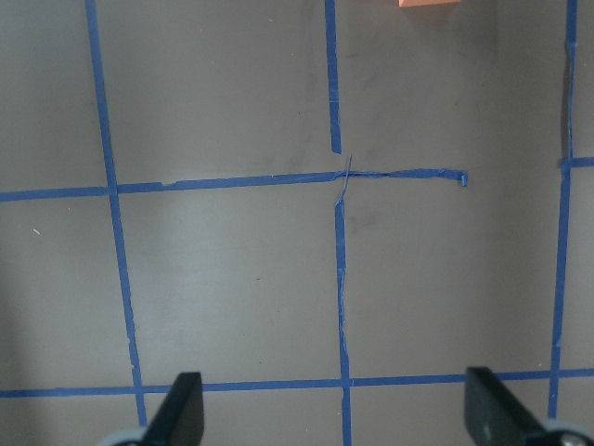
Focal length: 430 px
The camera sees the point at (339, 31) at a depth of 43.0 cm.
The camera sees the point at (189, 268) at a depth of 47.9 cm.
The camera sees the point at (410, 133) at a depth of 44.6 cm.
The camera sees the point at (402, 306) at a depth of 48.0 cm.
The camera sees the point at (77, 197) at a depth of 46.8 cm.
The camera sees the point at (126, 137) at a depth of 45.4 cm.
